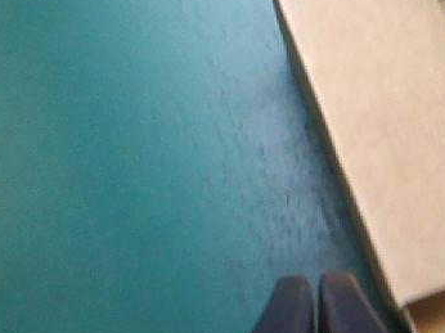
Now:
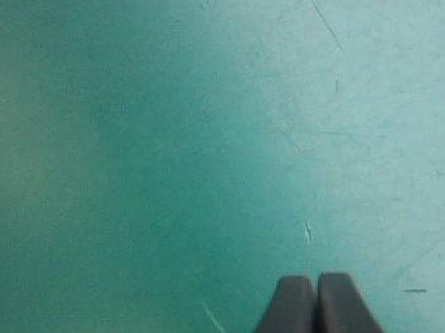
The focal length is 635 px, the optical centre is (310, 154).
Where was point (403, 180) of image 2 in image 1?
out of view
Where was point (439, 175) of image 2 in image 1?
out of view
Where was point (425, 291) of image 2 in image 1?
out of view
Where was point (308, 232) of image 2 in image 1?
out of view
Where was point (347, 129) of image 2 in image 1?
out of view
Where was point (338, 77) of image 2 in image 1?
out of view
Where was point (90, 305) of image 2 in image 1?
out of view
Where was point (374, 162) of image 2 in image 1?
out of view
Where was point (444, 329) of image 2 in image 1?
out of view
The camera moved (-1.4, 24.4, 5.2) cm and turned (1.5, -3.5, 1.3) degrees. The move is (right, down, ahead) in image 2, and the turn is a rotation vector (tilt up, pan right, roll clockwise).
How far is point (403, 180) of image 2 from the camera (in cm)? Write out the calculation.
Match in image 1: out of view, so can't triangulate
Estimated depth ≈ 26.7 cm
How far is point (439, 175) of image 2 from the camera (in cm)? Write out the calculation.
Match in image 1: out of view, so can't triangulate
Estimated depth ≈ 26.6 cm
